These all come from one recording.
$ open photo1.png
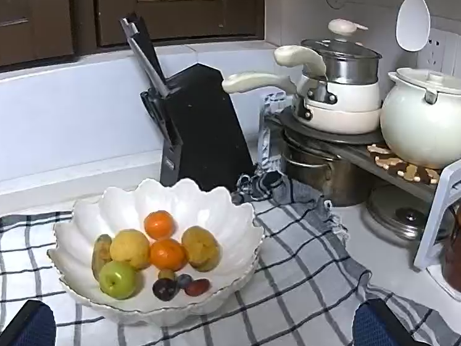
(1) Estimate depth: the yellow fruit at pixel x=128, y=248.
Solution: 493 mm.
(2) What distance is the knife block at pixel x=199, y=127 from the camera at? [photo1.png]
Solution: 620 mm.
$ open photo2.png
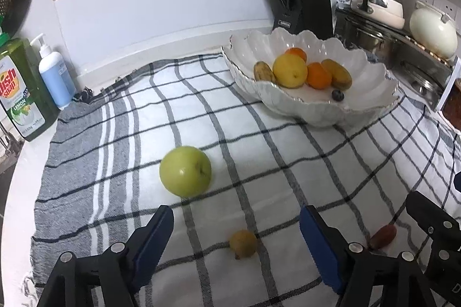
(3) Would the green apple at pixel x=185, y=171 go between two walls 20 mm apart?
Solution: No.
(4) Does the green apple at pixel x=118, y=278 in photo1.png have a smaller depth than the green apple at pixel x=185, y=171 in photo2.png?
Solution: No.
